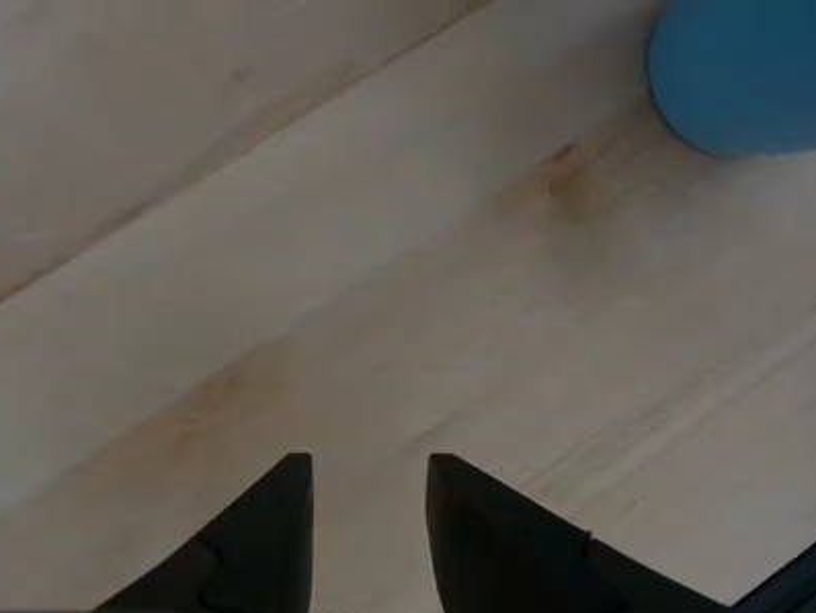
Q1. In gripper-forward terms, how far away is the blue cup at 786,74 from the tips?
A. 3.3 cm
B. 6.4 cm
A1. B.

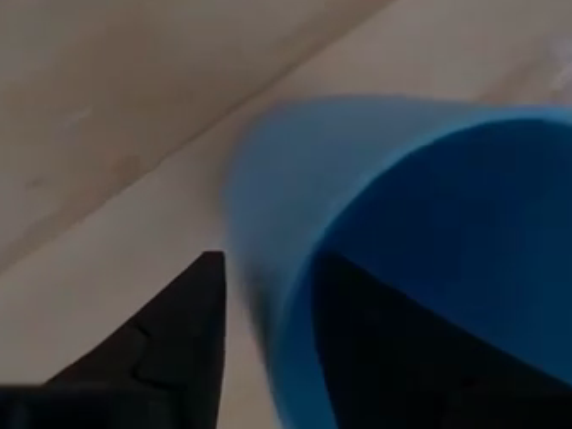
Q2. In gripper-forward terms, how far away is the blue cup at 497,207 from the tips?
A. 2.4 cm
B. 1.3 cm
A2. A.

